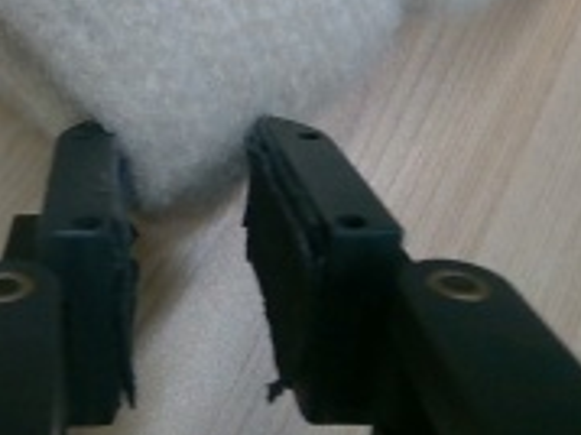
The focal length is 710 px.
**Compared with the point at [225, 430], is the point at [131, 34] closer to the camera? True or false?**
True

**From the point at [251, 261], how far is the point at [225, 430]?**
3.5 centimeters

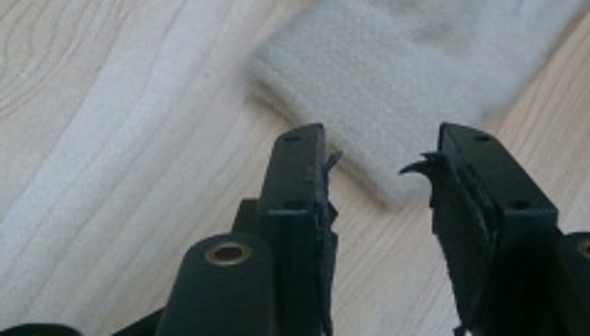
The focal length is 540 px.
**Compared with the point at [539, 327], is the point at [576, 67] closer to the camera? True or false?**
False

**From the point at [497, 112], how far is the point at [475, 218]?**
13.2 centimeters

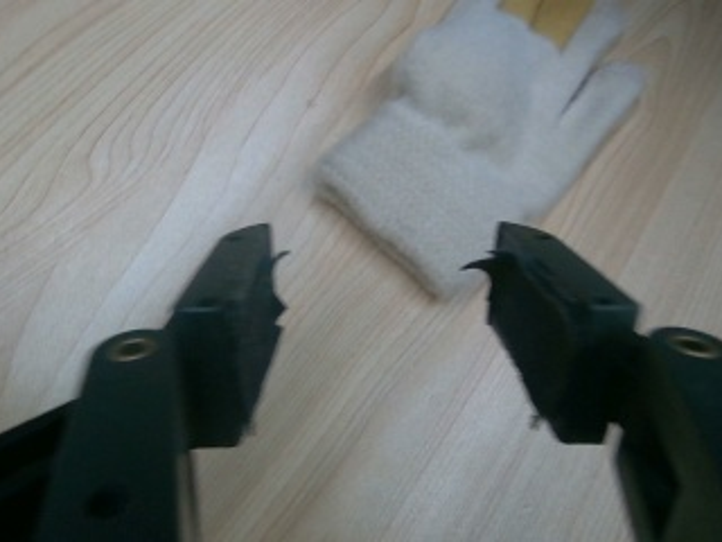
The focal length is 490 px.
**Compared with the point at [447, 274], is the point at [535, 80] closer to the camera? True or false?**
False

**From the point at [95, 326], how far is the point at [447, 274]?**
12.8 centimeters

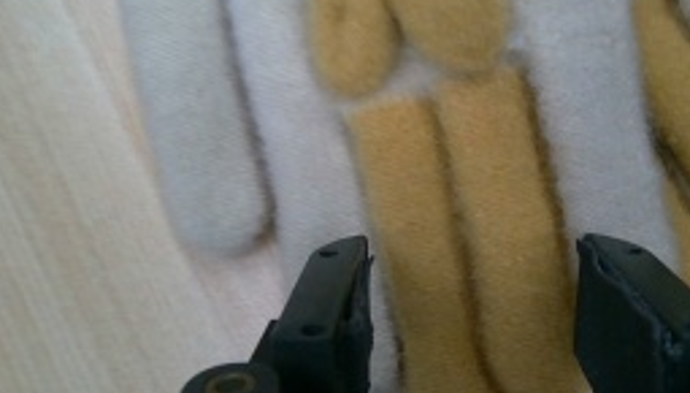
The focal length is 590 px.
**From the point at [631, 169], how far is the point at [185, 285]?**
9.6 centimeters

